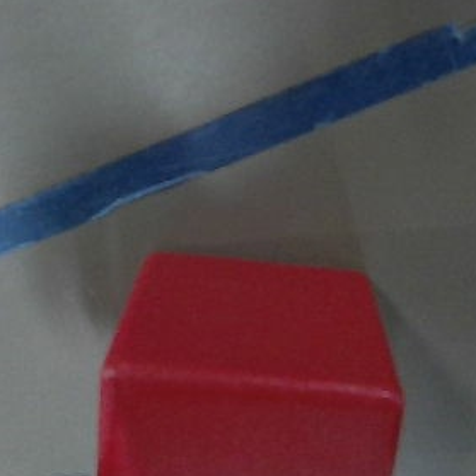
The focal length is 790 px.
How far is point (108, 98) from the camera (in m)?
0.160
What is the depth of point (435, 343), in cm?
17.7
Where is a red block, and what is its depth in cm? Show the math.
Pixel: (251, 393)
Edge pixels: (100, 425), (394, 448)
Size in pixels = √((394 − 100)² + (448 − 425)²) = 295 px
Actual size ≈ 4.8 cm
Depth = focal length × actual size / size in pixels = 790 × 4.8 / 295 = 12.9 cm
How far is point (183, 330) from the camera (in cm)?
14.0
